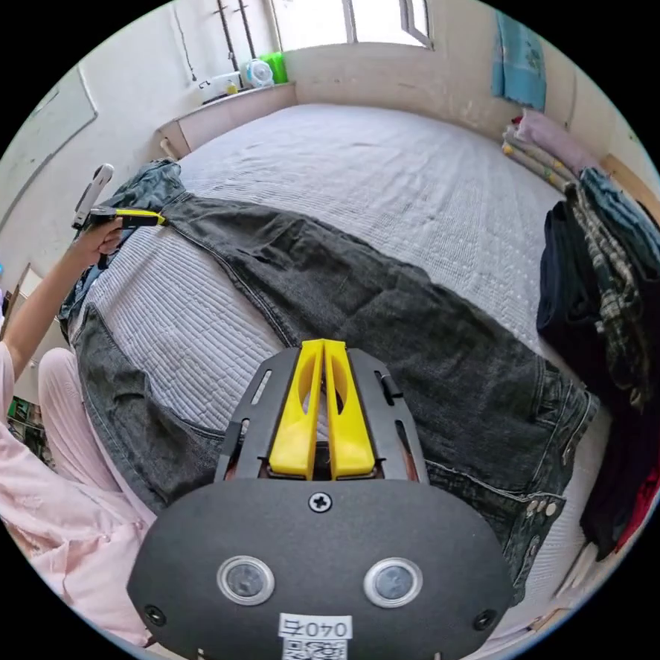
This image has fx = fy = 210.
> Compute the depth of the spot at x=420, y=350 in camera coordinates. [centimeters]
23.4cm.
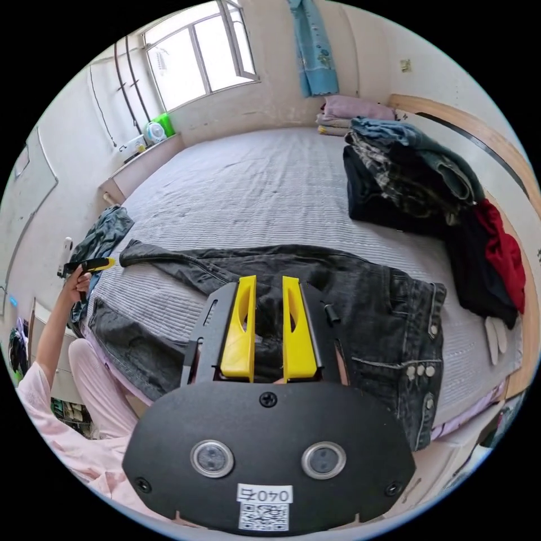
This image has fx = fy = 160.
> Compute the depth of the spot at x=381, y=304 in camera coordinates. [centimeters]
26.1cm.
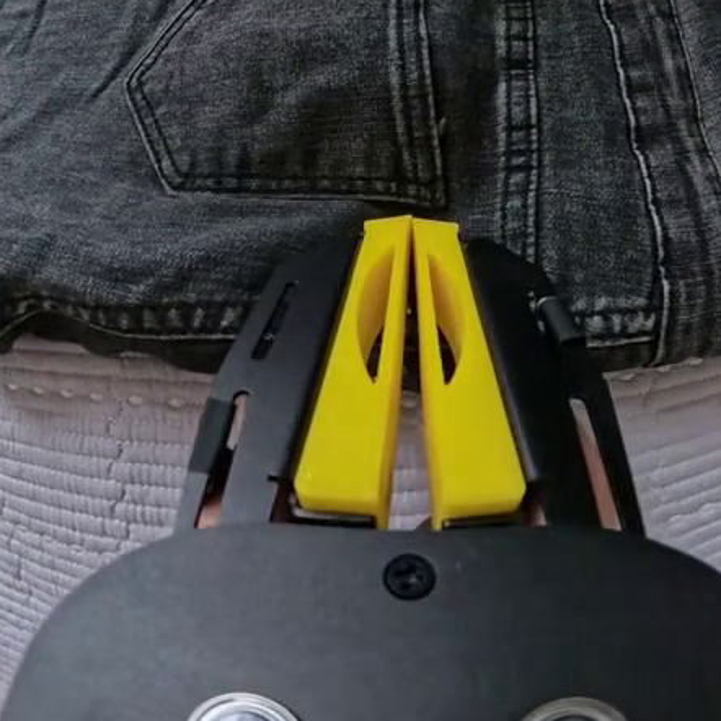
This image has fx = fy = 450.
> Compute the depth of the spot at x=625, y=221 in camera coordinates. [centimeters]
14.6cm.
